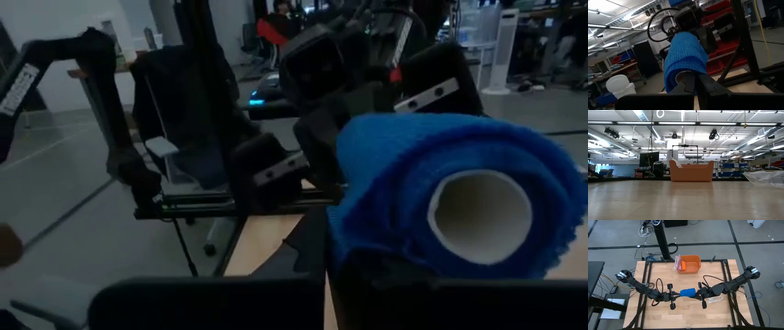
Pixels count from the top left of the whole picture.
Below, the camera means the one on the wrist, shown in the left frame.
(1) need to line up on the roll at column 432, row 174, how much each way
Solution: 2.3 centimeters to the right / 2.8 centimeters up
